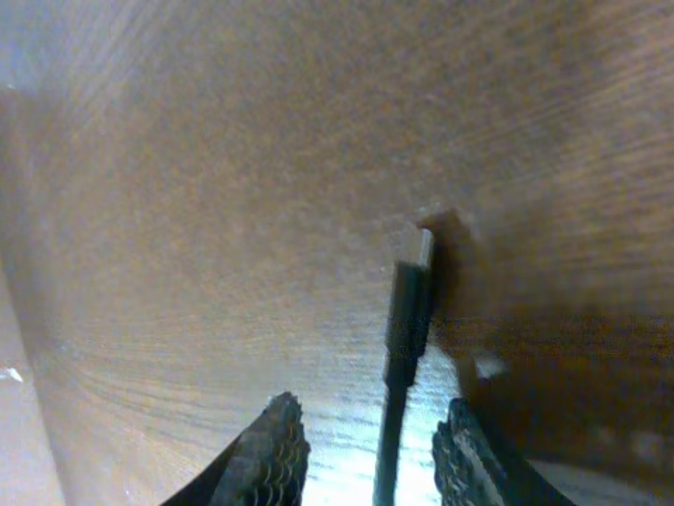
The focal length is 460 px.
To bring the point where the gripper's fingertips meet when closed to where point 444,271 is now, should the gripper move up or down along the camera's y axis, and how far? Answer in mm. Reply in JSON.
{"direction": "up", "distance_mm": 31}

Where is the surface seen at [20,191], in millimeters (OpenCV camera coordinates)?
(-310, -60, 475)

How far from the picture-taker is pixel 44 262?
441mm

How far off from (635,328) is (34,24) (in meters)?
0.381

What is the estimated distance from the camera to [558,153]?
2.82 inches

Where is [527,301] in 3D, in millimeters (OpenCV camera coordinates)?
(35, 9, 80)

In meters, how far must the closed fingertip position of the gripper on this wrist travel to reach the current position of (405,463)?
0.027

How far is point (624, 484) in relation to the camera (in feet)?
0.237

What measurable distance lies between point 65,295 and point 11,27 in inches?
8.28

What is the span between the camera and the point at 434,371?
0.329 ft

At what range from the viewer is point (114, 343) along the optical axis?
11.98 inches

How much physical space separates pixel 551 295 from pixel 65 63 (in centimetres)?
30.2

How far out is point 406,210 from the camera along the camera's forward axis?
0.323ft

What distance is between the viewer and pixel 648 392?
6.7cm

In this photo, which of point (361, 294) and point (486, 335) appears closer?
point (486, 335)

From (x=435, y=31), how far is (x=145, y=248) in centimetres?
18.6

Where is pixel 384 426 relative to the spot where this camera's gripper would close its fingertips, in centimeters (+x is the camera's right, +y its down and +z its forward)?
(0.2, 0.4, 0.7)

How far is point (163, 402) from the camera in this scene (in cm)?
25.2

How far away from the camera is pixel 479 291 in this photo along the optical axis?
0.088 m

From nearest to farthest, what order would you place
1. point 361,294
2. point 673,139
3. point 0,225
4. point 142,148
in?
point 673,139
point 361,294
point 142,148
point 0,225

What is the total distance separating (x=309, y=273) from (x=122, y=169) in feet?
0.492

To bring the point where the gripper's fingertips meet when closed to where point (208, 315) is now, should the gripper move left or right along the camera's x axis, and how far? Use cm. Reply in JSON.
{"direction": "left", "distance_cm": 5.9}

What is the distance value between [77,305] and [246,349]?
26.0 cm

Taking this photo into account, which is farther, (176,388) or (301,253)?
(176,388)

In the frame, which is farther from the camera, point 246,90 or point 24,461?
point 24,461

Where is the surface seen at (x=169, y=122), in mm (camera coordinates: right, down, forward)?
(-65, -51, 183)

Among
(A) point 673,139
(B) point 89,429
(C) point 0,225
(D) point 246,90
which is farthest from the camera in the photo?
(C) point 0,225
